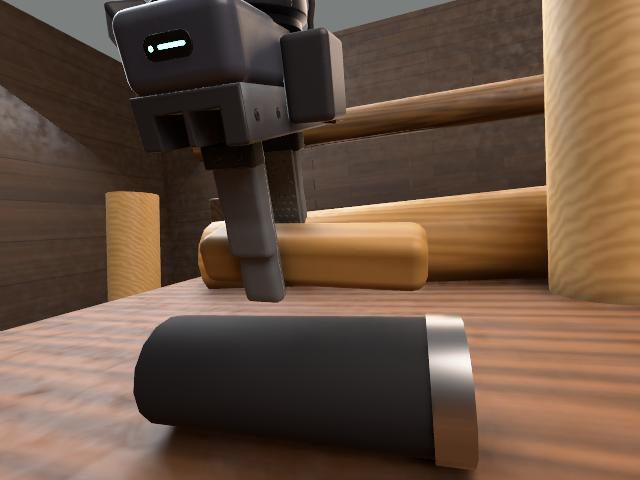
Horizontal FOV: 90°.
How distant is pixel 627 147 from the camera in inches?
15.07

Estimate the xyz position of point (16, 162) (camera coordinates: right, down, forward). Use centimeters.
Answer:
(-177.2, -45.3, 187.4)

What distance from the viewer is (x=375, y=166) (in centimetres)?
240.4

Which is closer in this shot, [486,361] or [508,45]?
[486,361]

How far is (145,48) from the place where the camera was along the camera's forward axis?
0.355ft

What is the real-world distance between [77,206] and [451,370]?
2.69 meters

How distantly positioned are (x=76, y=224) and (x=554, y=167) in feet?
8.64

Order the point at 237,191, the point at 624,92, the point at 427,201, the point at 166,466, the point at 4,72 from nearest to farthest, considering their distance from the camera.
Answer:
the point at 237,191 < the point at 166,466 < the point at 624,92 < the point at 427,201 < the point at 4,72

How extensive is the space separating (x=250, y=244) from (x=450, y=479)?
0.15 meters

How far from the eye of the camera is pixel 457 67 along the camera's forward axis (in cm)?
220.1

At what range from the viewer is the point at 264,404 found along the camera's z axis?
169mm

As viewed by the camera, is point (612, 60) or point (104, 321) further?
point (104, 321)

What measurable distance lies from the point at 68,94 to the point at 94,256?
111.8 centimetres

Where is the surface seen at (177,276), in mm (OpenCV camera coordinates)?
(-1329, 340, 2994)

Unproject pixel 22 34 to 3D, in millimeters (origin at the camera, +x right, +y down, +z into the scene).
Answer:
(-1803, -1246, 1946)

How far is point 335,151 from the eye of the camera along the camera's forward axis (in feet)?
8.15

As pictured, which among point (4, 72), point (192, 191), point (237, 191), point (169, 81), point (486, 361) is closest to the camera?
point (169, 81)

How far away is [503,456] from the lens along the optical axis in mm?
168

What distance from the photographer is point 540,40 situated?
2.05m

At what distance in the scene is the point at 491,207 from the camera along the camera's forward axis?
23.18 inches

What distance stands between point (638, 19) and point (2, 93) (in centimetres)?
268.7

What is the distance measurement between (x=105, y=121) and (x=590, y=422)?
3.04 metres

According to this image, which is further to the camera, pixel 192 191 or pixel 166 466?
pixel 192 191
